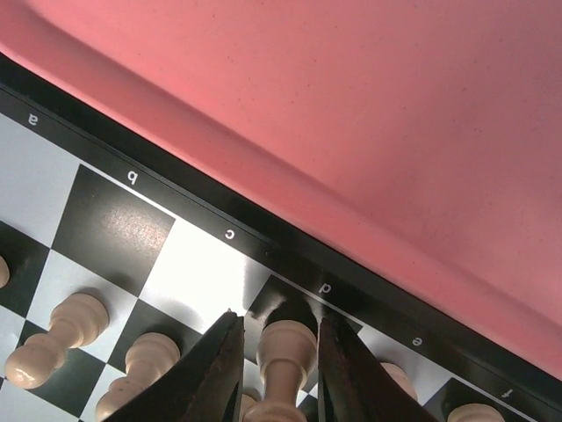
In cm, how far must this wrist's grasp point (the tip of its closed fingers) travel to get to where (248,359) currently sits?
2.4

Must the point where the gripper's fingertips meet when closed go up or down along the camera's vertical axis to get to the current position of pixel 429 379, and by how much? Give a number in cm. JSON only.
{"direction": "down", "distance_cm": 1.8}

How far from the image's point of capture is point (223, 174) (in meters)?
0.095

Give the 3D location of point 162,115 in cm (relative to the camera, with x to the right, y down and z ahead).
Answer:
(-3.4, -2.7, 9.8)

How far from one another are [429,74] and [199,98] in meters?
0.064

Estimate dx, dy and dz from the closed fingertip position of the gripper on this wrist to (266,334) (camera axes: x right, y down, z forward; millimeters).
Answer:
(-5, 3, 6)

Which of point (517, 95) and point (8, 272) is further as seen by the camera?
point (8, 272)

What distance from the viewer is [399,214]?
0.340ft

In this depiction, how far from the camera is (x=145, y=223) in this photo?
100 millimetres

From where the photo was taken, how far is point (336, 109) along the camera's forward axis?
0.318ft

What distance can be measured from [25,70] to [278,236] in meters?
0.083

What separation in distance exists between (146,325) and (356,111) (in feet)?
0.307

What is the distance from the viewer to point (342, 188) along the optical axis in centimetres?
10.3

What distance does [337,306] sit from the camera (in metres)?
0.100

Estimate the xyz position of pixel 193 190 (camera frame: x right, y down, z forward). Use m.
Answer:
(-0.024, -0.006, 0.096)

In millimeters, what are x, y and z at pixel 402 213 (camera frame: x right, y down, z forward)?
(36, 1, 103)

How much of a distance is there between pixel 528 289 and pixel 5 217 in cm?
16.4

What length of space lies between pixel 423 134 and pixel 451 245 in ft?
0.116

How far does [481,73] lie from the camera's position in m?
0.089

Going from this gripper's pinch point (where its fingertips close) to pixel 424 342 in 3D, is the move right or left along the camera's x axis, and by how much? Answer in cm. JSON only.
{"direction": "right", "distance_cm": 4.1}

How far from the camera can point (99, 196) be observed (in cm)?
10.0

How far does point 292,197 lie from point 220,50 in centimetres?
4.6

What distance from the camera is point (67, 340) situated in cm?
9.9
